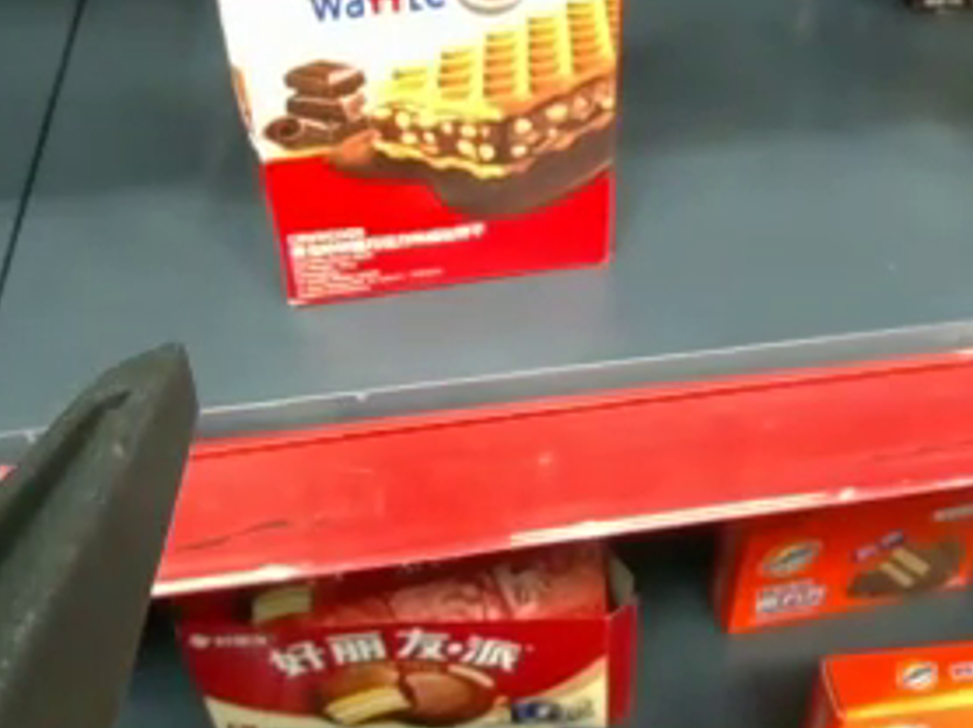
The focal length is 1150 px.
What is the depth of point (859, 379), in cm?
31.9
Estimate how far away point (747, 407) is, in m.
0.315
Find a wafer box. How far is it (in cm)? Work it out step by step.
Position in the image: (439, 36)
Opposite edges: (225, 49), (621, 49)
Size in the image = 621 - 225 = 396 px
Physical size ≈ 9.8 cm
Depth = focal length · physical size / size in the image = 1150 · 9.8 / 396 = 28.5 cm
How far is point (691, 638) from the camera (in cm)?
69.5
